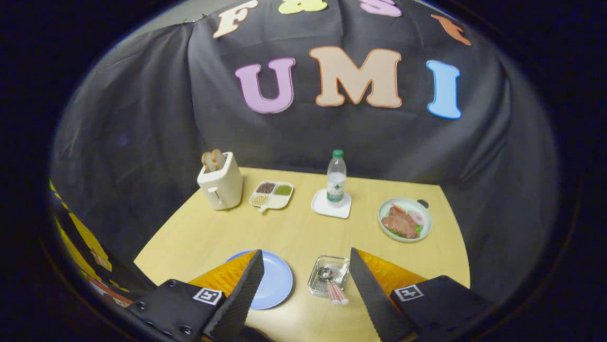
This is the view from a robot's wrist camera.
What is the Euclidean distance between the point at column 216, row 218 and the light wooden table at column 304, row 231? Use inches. 13.3
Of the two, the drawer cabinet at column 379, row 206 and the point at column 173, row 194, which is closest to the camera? Not in frame.
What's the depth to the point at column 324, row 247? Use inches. 17.2
